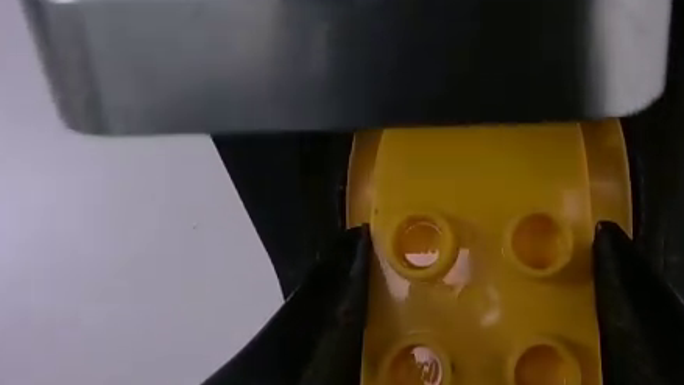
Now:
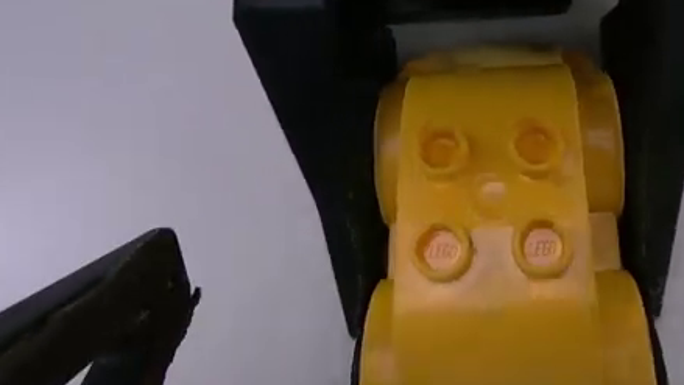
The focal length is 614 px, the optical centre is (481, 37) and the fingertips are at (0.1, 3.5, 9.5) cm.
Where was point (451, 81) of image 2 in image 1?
[434, 137]
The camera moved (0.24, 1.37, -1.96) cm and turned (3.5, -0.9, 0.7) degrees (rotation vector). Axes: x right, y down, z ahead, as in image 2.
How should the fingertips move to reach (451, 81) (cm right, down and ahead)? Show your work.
Match in image 1: (434, 137)
Lens distortion: small
With the camera's turn undone = (434, 137) rotated by (-3.5, 0.9, -0.7) degrees = (445, 176)
Parallax in y = 176 - 81 = 95 px
Pixels from centre = 176 - 37 = 139 px
Depth = (focal length * move down - pixels from centre * move ahead) / parallax = (614 * 1.37 - 139 * (-1.96)) / 95 = (841.18 - (-272.44)) / 95 = 1113.62 / 95 = 11.7 cm
Right of the camera = (x - centre x) * depth / focal length = (451 - 481) * 11.7 / 614 = -0.6 cm
Down from the camera = (y - centre y) * depth / focal length = (81 - 37) * 11.7 / 614 = 0.8 cm
Offset = (right, down, depth) - fingertips = (-0.6, 0.8, 11.7) - (0.1, 3.5, 9.5) = (-0.7, -2.7, 2.2) cm
If I closed now, would that point be between the fingertips? no
